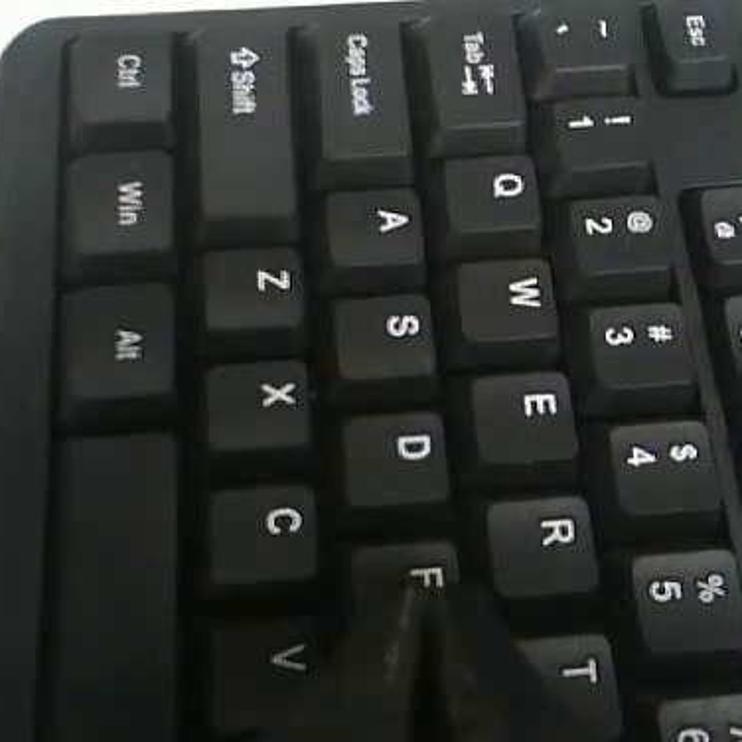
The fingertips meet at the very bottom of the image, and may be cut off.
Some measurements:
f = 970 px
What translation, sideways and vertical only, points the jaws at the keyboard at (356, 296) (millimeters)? left by 10; up by 42
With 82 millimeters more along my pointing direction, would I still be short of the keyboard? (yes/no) no
